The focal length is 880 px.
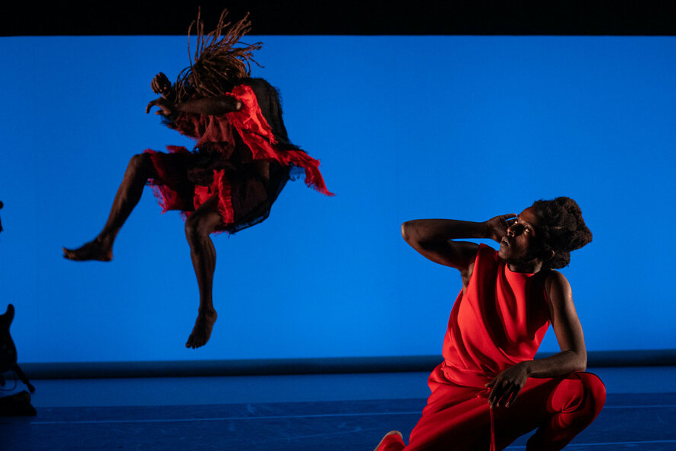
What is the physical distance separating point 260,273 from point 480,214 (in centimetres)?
153

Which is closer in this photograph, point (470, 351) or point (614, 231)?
point (470, 351)

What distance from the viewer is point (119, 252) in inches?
233

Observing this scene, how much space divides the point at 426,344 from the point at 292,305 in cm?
96

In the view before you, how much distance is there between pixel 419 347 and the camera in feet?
19.8

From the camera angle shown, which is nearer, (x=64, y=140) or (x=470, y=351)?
(x=470, y=351)

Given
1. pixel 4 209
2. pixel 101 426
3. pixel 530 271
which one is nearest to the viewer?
pixel 530 271

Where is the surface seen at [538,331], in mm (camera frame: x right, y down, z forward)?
(609, 324, 2641)

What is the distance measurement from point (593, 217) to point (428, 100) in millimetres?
1390

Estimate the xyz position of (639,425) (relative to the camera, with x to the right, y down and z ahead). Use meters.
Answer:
(1.37, 0.91, 3.93)

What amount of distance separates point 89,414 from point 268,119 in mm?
2451

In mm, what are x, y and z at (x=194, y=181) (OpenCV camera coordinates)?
(-420, -128, 2604)

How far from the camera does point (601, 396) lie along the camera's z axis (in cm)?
254

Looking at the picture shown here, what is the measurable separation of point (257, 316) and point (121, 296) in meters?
0.90

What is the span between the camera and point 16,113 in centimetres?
596

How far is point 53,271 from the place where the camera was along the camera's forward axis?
233 inches

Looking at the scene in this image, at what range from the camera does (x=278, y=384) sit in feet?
18.2

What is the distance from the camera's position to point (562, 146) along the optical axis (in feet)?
19.5

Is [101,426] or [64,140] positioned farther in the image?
[64,140]

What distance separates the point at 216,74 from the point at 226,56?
9cm

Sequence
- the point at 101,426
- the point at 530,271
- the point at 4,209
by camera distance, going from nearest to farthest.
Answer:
the point at 530,271, the point at 101,426, the point at 4,209

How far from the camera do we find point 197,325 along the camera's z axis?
103 inches

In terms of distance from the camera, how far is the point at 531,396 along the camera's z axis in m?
2.59
